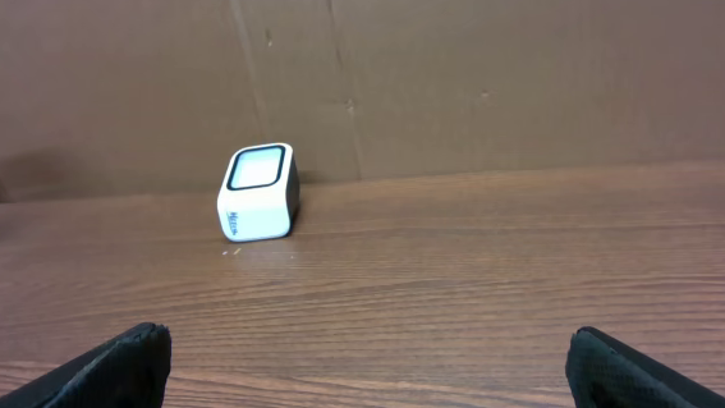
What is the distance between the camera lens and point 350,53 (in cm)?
57.5

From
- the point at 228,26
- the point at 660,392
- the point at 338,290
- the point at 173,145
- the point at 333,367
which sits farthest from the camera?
the point at 173,145

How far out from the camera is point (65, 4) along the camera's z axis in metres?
0.64

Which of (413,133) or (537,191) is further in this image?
(413,133)

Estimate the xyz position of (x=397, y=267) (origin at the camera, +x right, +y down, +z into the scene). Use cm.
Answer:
(3.6, 6.7, 43.5)

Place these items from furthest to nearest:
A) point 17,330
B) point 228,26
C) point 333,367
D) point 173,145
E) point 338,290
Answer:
point 173,145, point 228,26, point 17,330, point 338,290, point 333,367

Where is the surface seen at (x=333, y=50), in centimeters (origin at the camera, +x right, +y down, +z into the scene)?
(-4.1, -21.6, 57.9)

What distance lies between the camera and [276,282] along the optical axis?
447 millimetres

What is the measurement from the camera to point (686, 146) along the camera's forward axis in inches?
20.96

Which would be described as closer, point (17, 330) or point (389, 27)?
point (17, 330)

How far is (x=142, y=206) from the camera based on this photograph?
708 mm

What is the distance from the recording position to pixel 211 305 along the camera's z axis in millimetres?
431

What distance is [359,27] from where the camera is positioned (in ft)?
1.82

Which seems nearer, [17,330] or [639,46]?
[17,330]

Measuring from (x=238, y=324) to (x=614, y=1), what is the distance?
0.55 metres

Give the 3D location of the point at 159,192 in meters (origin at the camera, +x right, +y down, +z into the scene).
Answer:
(-0.376, -0.022, 0.771)

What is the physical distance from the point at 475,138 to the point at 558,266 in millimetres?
253

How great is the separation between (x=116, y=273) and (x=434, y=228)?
39.5 centimetres

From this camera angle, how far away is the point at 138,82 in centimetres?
67.4

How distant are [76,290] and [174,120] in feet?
1.02

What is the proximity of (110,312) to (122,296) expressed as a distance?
2.7cm

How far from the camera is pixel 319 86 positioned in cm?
60.8

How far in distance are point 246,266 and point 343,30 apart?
339 millimetres
